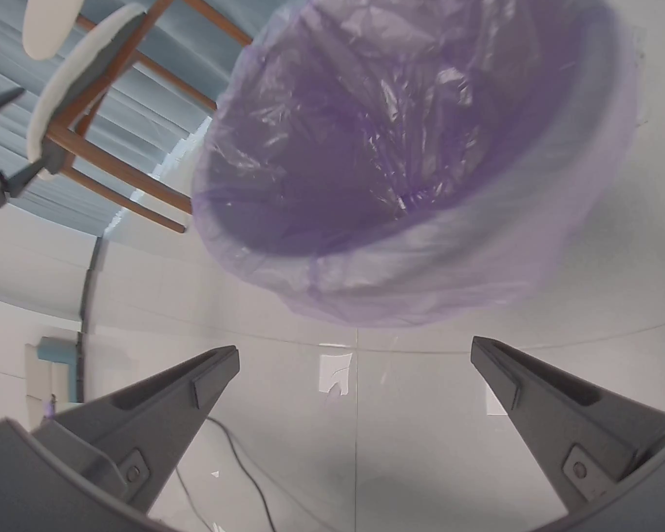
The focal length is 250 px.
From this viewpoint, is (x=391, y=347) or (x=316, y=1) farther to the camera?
(x=391, y=347)

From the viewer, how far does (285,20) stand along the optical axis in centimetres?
13.9

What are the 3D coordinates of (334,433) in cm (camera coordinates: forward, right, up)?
(31.7, -0.1, -22.9)

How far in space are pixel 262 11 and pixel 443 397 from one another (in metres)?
0.89

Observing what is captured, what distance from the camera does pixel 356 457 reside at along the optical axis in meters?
0.29

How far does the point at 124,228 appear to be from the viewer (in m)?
1.44

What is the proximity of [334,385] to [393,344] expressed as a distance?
10.4 cm

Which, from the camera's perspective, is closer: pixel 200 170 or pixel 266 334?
pixel 200 170

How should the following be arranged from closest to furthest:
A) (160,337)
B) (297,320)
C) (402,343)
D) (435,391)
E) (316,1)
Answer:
1. (316,1)
2. (435,391)
3. (402,343)
4. (297,320)
5. (160,337)

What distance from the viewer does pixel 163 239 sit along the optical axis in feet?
2.76

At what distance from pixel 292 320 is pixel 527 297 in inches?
12.72

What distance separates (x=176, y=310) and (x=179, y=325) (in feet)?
0.16

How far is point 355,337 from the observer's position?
327 millimetres

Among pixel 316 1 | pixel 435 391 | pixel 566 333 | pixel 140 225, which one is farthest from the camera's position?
pixel 140 225

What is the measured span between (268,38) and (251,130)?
81 mm

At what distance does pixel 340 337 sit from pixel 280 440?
210mm

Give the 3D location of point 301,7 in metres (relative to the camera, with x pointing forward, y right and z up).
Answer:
(0.131, -0.029, 0.194)

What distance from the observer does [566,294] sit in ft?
0.62

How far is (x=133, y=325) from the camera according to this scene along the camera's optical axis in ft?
2.97

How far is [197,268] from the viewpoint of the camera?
2.058 feet

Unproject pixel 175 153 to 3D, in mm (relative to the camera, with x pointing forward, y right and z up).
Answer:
(1030, -772, 511)

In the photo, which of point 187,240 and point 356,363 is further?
point 187,240

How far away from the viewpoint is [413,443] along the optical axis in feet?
0.84
